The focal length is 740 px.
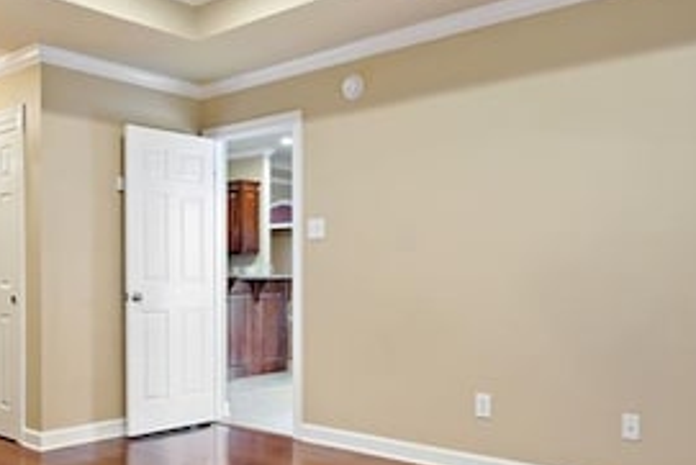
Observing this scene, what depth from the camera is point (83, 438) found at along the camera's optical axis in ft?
14.6

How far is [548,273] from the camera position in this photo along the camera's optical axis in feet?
13.2

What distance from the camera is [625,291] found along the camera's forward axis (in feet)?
12.5

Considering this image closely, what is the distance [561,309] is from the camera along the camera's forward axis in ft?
13.0

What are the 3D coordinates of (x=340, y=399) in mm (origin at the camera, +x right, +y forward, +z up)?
(-68, 4675, -1064)

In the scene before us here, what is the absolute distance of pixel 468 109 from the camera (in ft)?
14.2

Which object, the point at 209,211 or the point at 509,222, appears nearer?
the point at 509,222

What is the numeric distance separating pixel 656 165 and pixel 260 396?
395cm

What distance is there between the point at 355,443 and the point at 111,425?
1.61 m

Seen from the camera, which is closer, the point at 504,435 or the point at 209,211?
the point at 504,435

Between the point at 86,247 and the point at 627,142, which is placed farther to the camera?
the point at 86,247

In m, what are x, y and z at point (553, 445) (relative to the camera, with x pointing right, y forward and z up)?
(1.01, 3.92, -1.09)

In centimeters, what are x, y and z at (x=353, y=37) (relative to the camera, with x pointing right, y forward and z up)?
(0, 459, 116)

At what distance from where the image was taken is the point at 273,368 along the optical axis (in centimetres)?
814

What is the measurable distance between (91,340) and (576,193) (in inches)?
118

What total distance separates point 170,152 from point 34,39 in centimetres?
120

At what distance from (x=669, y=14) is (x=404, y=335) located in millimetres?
2056

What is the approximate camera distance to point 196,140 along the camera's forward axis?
5244 millimetres

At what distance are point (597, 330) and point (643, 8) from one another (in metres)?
1.52

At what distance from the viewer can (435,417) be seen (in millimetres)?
4296

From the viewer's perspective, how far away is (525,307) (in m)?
4.06
